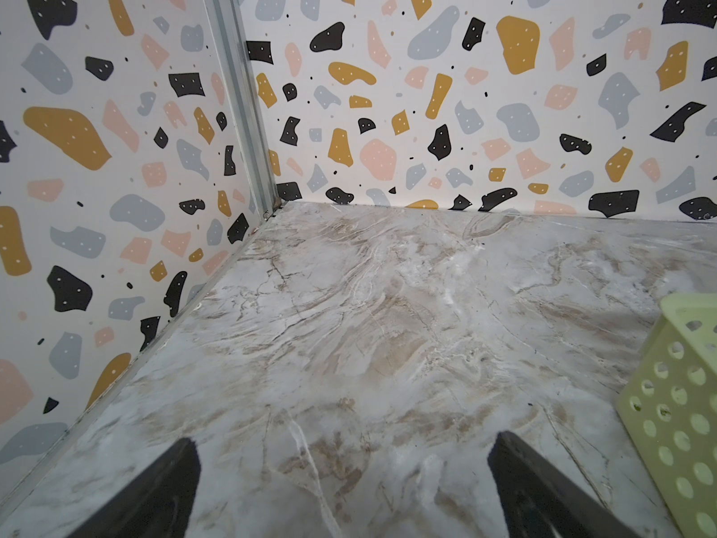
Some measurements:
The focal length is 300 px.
[request] I'd like the distance from the camera to the spot at <241, 489>.
A. 36cm B. 18cm
[reply] B.
[request] Depth of the spot at <630, 359> from the viewer?
A. 24cm B. 91cm C. 38cm D. 59cm
[reply] A.
[request] how much behind the spot at <274, 438> is the spot at <120, 215>
A. 10cm B. 69cm C. 18cm D. 36cm
[reply] A.
[request] Would you say the spot at <374, 244> is behind the spot at <403, 492>, depth-wise, from the camera's view?
A. Yes B. No
[reply] A.
[request] is the spot at <55, 468> further away than 47cm from cam
A. No B. Yes
[reply] A.
[request] how far between the spot at <274, 438> and the spot at <403, 492>
A. 6cm B. 9cm
[reply] B.
[request] How far is the spot at <630, 359> located from the spot at <374, 244>?
A. 26cm B. 98cm C. 50cm D. 189cm
[reply] A.
[request] What's the spatial distance between the spot at <55, 468> and the spot at <241, 489>?
A. 7cm B. 14cm
[reply] B.
